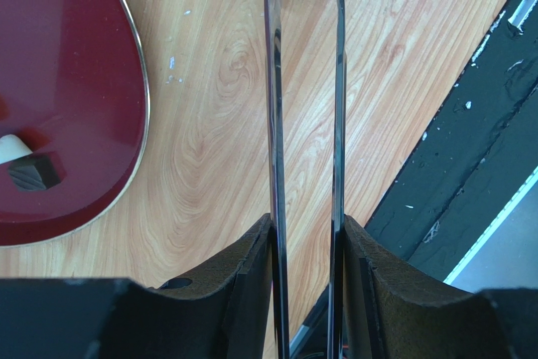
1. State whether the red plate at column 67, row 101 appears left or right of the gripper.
Left, as far as I can tell.
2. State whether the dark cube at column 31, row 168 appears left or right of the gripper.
Left, as far as I can tell.
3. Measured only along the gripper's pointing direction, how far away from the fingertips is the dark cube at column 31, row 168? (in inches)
About 3.5 inches along the axis.
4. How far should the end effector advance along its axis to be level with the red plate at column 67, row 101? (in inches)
4.9 inches from the fingertips.
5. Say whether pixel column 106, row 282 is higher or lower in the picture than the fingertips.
In the picture, pixel column 106, row 282 appears lower than the fingertips.
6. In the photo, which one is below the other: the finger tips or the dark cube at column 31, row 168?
The finger tips appear below the dark cube at column 31, row 168 in the photo.
